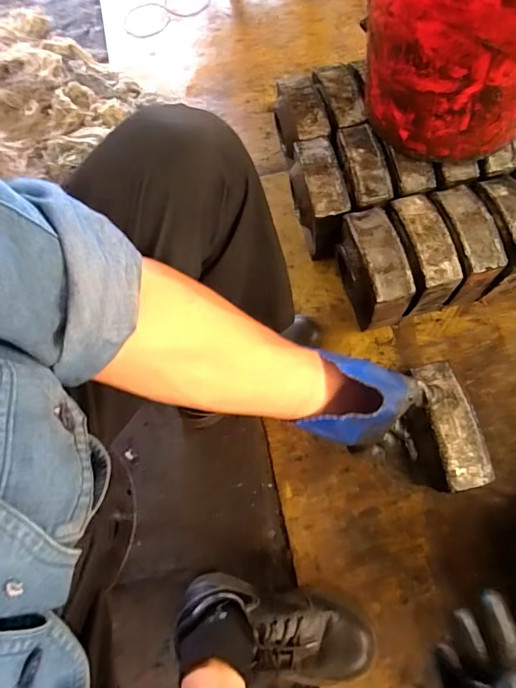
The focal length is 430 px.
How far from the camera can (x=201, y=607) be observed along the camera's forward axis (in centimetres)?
62.8

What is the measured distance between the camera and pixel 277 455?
0.744 meters

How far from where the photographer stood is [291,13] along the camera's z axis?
1033 mm

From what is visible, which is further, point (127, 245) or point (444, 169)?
point (444, 169)

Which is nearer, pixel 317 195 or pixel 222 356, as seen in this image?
pixel 222 356

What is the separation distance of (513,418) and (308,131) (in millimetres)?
610

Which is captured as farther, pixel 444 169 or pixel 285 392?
pixel 444 169

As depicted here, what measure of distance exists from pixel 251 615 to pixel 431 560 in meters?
0.276

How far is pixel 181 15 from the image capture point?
108.9 cm

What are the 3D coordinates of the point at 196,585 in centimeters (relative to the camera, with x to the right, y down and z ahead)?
(-8.1, 33.9, 68.4)

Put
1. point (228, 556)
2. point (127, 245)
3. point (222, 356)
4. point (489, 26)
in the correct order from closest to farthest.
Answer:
point (127, 245)
point (222, 356)
point (489, 26)
point (228, 556)

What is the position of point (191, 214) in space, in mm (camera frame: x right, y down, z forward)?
(-55, -113, 365)

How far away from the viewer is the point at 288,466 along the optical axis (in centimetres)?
73.6

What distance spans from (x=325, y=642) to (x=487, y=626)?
34.9 cm

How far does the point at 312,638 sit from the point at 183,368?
481mm

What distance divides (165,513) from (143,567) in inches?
3.10

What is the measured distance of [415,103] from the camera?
54.0 centimetres

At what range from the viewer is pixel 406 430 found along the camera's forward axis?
56.8 centimetres

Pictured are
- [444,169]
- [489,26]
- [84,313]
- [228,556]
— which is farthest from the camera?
[228,556]

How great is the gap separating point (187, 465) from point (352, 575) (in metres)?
0.309

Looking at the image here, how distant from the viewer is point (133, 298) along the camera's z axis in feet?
0.973

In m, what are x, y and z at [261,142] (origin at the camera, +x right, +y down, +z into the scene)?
(0.009, -0.467, 0.940)

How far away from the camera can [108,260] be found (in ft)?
0.911
